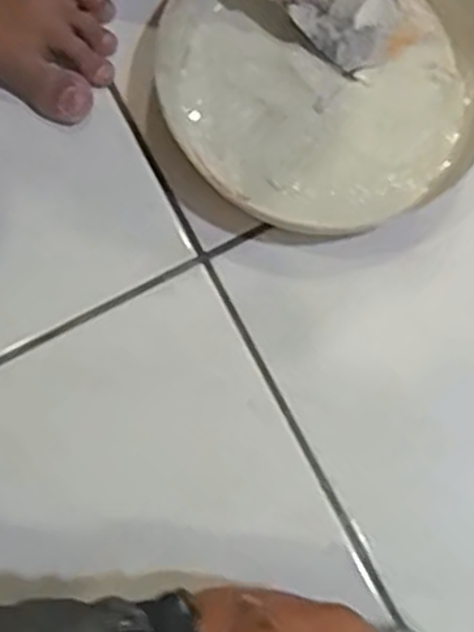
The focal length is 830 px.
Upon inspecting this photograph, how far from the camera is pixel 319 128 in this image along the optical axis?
517mm

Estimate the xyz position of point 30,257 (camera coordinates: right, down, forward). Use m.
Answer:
(-0.129, -0.036, 0.523)

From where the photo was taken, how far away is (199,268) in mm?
515

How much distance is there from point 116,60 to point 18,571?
320 mm

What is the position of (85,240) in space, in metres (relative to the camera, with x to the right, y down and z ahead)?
(-0.094, -0.047, 0.521)

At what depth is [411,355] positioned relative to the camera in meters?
0.505

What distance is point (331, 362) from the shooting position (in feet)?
1.657

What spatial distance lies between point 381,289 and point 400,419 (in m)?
0.080

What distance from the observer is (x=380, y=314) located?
0.507 m

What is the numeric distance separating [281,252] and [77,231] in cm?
12.8

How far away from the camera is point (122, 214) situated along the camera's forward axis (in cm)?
52.3

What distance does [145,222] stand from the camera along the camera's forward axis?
52.2 centimetres

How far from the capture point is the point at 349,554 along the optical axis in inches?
19.05

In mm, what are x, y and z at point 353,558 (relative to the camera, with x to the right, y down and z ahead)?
(67, 140, 484)

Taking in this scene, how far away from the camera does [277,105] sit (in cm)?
52.0

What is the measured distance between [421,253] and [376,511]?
0.157 m

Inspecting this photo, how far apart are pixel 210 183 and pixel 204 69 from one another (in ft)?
0.239

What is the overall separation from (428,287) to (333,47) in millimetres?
161
